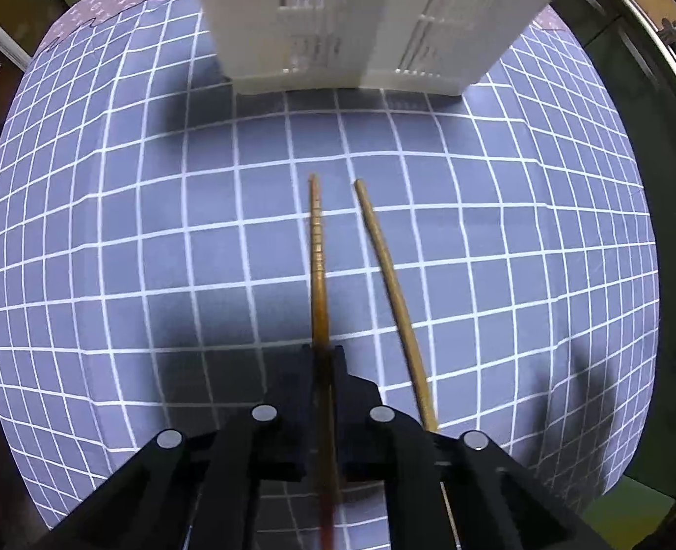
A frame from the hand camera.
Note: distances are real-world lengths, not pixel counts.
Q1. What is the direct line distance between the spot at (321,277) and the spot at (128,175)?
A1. A straight line from the spot at (321,277) to the spot at (128,175) would be 114 millimetres long.

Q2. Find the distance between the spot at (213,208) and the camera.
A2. The distance from the camera to the spot at (213,208) is 128 millimetres.

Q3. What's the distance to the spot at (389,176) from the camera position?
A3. The distance between the lens and the spot at (389,176) is 138 millimetres.

